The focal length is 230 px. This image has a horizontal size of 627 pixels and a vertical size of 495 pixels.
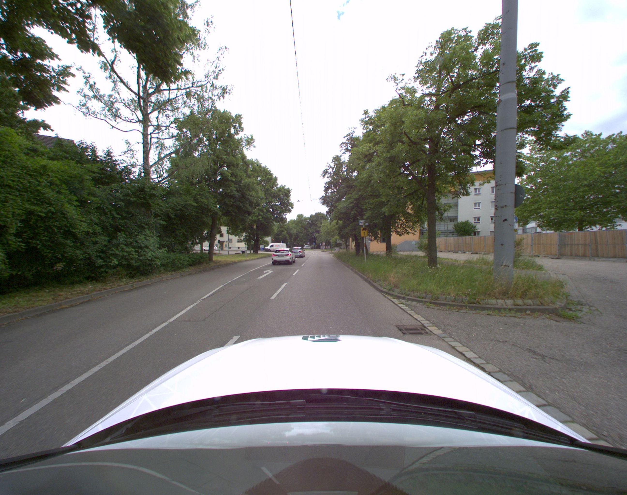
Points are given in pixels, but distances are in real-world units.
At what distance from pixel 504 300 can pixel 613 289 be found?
4.40 metres

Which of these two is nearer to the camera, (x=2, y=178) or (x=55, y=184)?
(x=2, y=178)

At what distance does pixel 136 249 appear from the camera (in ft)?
34.3

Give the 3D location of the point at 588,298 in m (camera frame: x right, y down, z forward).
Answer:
(6.88, 1.31, 5.97)

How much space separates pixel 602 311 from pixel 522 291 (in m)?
1.31

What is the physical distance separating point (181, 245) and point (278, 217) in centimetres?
2680

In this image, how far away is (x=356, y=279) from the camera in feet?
35.9

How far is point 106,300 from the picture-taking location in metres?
7.22

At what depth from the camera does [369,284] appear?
9453 millimetres

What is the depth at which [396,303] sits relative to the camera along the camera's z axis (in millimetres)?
6196

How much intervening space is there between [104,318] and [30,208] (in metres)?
3.89

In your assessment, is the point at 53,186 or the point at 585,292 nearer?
the point at 585,292

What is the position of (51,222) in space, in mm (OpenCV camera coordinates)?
(-7748, -691, 6825)

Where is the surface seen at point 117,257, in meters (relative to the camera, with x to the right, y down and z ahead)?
(-8.48, 0.47, 9.91)

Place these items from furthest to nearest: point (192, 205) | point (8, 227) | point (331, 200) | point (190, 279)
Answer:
point (331, 200) → point (192, 205) → point (190, 279) → point (8, 227)

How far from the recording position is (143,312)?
5.84 m

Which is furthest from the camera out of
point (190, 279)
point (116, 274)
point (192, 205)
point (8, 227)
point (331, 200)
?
point (331, 200)

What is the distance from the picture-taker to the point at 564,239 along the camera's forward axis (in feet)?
62.8

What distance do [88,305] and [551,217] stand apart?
131ft

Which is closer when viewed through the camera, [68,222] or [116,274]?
[68,222]

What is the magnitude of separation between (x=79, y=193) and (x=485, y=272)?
13011 millimetres

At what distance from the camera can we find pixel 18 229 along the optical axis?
617 cm

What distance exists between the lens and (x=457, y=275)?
7251 mm
